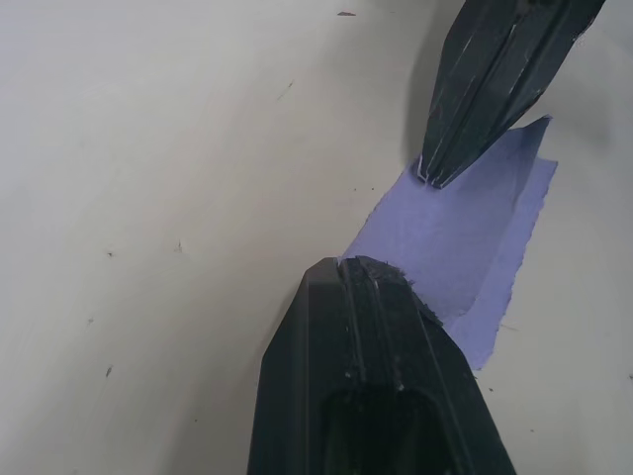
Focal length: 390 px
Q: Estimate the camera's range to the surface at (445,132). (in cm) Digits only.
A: 10.7
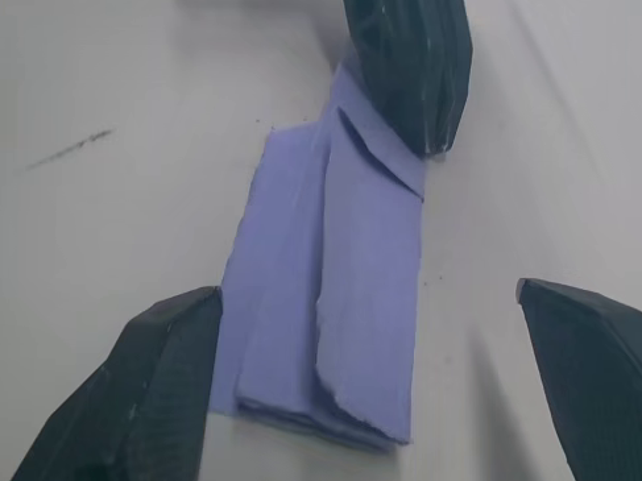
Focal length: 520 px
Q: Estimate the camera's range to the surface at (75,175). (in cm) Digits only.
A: 11.6
